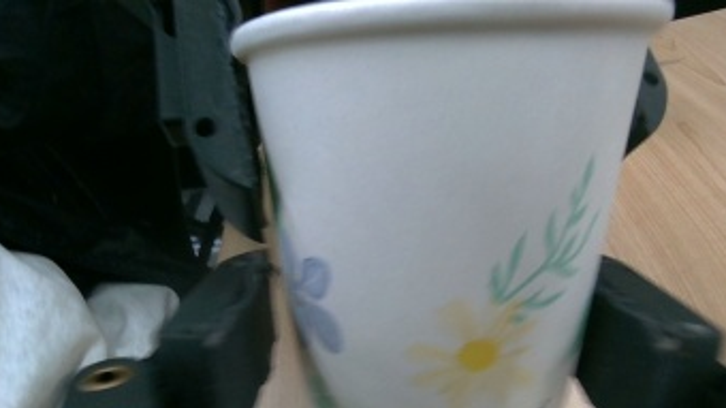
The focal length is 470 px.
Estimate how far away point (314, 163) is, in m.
0.066
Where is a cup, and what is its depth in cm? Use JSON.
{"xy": [445, 107], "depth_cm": 5.6}
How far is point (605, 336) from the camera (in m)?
0.078
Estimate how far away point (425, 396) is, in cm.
7.5
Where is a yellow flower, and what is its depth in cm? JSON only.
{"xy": [477, 368], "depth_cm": 7.3}
